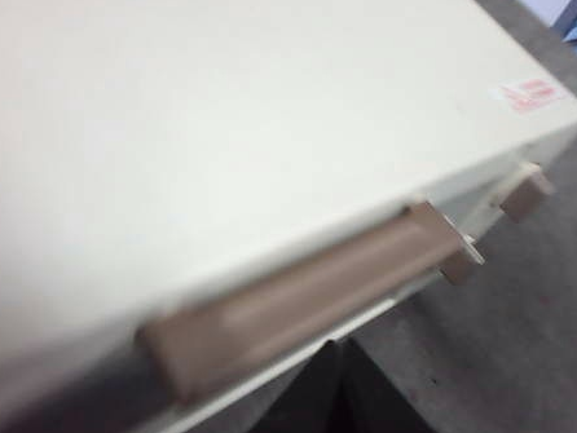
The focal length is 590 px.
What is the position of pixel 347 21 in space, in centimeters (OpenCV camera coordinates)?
(3.0, -10.0, 29.9)

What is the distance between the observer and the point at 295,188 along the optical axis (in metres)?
0.214

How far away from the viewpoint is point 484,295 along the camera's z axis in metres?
0.500

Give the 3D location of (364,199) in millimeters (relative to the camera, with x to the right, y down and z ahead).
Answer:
(29, -6, 222)

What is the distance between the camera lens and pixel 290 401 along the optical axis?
0.094 metres

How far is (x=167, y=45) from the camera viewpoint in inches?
9.49

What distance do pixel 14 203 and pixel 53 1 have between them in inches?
3.93

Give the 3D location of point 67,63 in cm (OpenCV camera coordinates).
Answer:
(-7.8, -5.4, 21.7)

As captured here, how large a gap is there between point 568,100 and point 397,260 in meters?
0.175

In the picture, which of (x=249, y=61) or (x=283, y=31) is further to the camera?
(x=283, y=31)

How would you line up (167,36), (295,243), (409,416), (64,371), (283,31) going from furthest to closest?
(283,31) → (167,36) → (295,243) → (64,371) → (409,416)

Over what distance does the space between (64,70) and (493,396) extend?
37.4 cm

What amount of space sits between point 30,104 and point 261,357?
0.365 feet

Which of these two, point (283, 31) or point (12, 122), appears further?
point (283, 31)

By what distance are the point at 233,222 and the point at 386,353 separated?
0.892 feet

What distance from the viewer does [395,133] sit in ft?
0.829

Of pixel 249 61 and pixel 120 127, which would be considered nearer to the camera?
pixel 120 127

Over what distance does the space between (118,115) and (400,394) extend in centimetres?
15.3

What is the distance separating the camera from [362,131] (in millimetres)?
247

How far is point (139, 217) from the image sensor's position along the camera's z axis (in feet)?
0.609

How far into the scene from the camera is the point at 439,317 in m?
0.469

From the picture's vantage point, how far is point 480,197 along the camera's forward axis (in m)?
0.320

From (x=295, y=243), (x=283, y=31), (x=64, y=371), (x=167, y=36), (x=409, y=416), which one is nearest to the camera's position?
(x=409, y=416)
